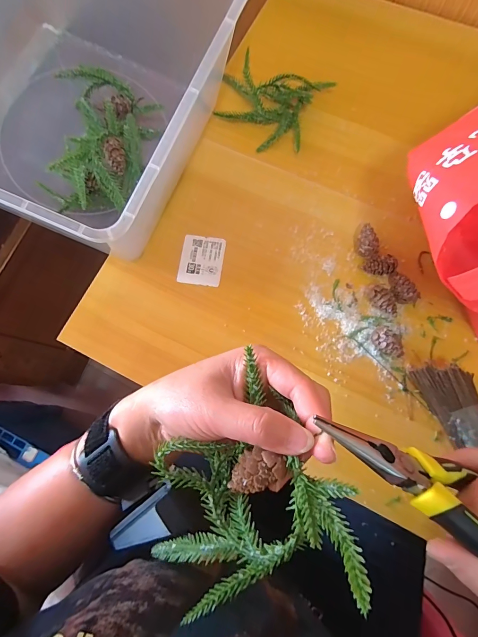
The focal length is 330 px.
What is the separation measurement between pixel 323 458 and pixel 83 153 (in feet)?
1.154

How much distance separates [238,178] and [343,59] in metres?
0.243

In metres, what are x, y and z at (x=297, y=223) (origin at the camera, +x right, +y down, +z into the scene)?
(0.068, -0.110, 0.383)

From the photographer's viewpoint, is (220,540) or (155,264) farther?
(155,264)

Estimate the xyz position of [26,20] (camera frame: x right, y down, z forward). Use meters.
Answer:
(-0.255, -0.359, 0.399)

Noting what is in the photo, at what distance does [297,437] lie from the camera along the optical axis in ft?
0.538

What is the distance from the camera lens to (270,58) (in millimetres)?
455

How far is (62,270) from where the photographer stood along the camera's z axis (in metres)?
0.639

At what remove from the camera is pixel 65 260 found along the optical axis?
2.081ft

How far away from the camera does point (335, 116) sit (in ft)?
1.355

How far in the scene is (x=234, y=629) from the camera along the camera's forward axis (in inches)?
7.06

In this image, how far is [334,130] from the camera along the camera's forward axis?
40.7cm

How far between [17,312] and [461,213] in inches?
25.57

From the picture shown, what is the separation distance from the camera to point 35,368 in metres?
0.695

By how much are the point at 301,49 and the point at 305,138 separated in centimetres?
15.9

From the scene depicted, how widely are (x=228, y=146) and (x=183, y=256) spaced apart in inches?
6.04

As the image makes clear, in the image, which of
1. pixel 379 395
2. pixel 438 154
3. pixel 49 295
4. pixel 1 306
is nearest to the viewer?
pixel 438 154

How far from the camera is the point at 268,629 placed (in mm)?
189

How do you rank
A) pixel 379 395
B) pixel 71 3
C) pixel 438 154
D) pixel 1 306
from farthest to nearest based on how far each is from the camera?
pixel 1 306 > pixel 71 3 > pixel 379 395 > pixel 438 154

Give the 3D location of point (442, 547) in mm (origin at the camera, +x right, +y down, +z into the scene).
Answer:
(106, 119, 173)

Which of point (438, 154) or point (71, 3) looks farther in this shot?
point (71, 3)

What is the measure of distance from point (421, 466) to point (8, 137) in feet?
1.713

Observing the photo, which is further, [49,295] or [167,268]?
[49,295]
